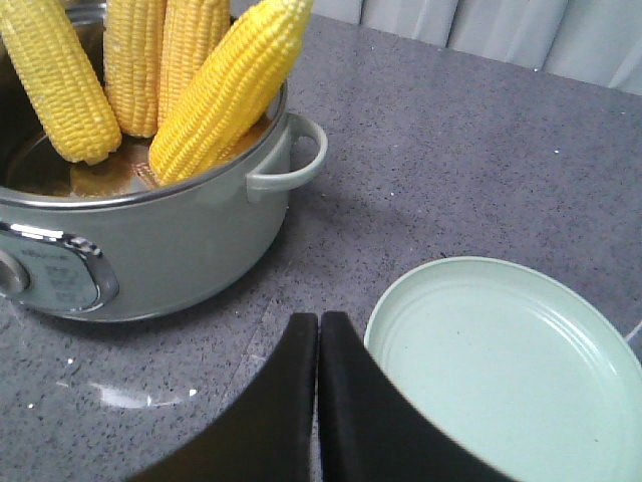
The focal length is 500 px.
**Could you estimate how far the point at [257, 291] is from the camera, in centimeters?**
Close to 40.1 centimeters.

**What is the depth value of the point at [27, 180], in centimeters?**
It's about 38.4 centimeters away.

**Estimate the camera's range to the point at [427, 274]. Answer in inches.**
Somewhere near 15.6 inches.

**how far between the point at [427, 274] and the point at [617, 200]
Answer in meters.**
It's about 0.257 meters.

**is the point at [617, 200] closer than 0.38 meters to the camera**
No

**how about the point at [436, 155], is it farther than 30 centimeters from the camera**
Yes

